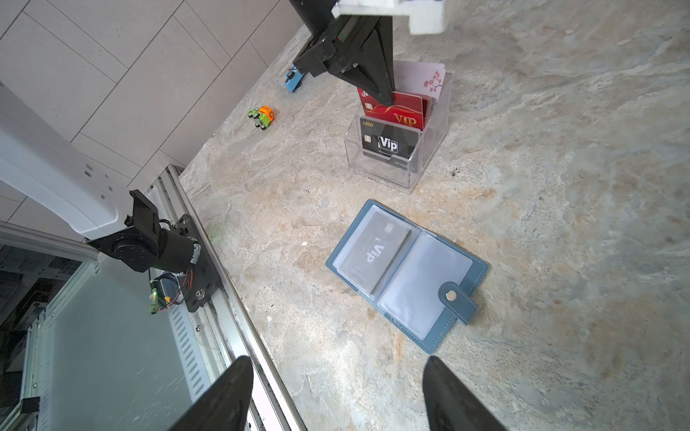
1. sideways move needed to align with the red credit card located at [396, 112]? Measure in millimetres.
83 mm to the right
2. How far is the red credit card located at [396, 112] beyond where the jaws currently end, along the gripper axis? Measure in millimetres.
around 270 mm
